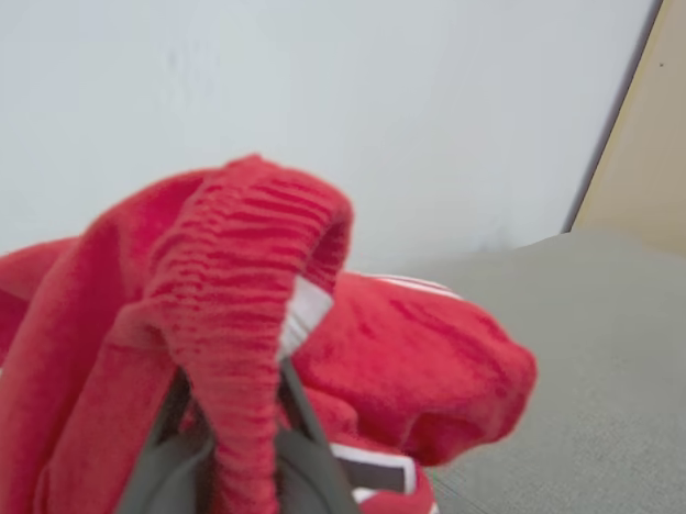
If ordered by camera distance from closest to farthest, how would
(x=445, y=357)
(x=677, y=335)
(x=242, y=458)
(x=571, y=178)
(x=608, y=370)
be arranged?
(x=242, y=458)
(x=445, y=357)
(x=608, y=370)
(x=677, y=335)
(x=571, y=178)

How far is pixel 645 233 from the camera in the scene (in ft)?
4.75

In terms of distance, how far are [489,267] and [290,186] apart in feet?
2.72

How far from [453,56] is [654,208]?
2.613 feet

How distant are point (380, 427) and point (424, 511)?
0.062 ft

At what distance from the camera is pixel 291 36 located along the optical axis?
0.64m

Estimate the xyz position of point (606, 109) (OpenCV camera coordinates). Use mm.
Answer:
(647, -365, 1555)

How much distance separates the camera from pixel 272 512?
73mm

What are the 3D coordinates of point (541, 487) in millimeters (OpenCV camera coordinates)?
(160, 188, 457)

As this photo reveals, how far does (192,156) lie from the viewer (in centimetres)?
58.1

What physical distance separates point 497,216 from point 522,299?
58.1 centimetres

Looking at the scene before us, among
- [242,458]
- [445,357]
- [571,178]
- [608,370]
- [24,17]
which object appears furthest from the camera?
[571,178]

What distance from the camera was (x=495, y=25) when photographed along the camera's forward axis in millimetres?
960

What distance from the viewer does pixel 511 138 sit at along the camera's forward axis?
119.6 centimetres

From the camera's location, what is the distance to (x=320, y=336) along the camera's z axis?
113 mm

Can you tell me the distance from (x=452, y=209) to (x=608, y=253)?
278mm

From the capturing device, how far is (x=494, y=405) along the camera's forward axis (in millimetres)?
130

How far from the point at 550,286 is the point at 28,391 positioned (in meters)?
0.83

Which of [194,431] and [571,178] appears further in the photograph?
[571,178]

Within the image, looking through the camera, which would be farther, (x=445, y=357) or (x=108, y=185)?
(x=108, y=185)

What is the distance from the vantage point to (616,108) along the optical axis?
1.61 metres

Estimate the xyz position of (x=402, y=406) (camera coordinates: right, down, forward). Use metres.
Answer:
(0.013, 0.032, 0.117)

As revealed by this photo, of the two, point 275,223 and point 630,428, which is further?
point 630,428
